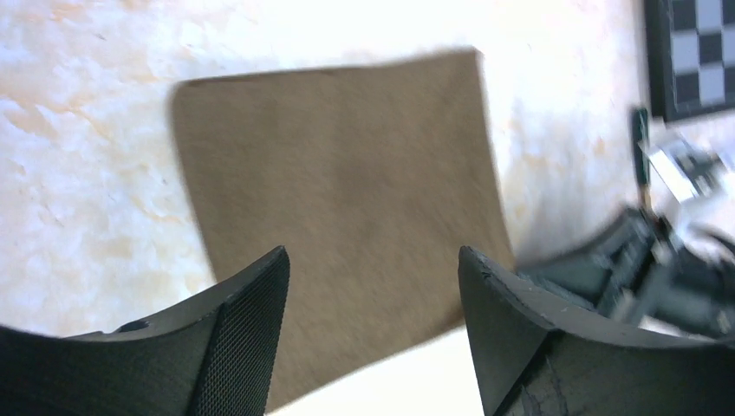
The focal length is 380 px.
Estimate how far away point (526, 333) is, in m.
0.082
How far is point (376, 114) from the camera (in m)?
0.301
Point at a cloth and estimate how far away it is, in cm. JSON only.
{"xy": [338, 168], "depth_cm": 29.5}
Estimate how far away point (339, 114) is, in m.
0.292
